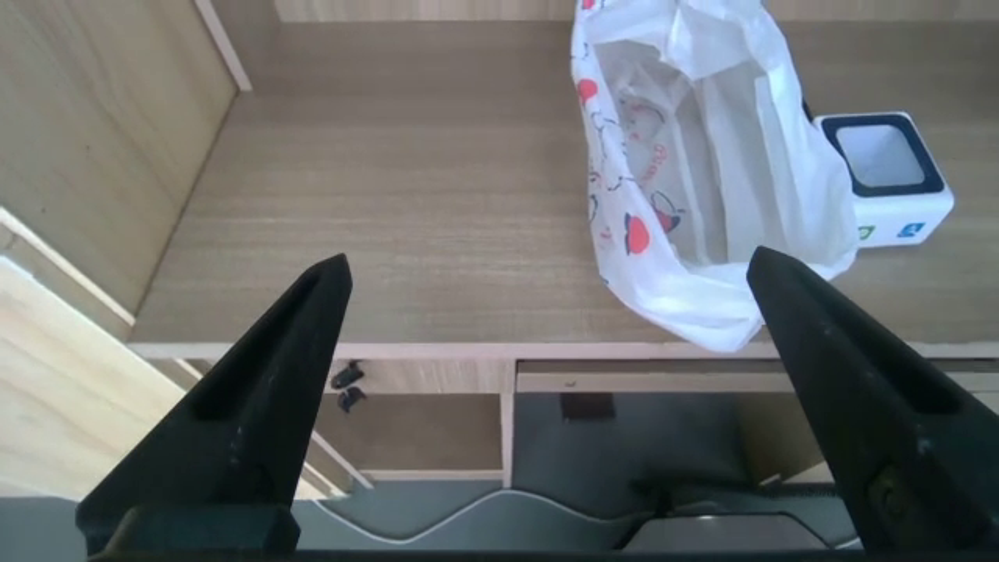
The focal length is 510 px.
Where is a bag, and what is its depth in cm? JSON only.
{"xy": [720, 177], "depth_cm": 49.4}
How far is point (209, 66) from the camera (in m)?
0.530
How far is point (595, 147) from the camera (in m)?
0.408
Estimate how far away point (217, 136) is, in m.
0.544
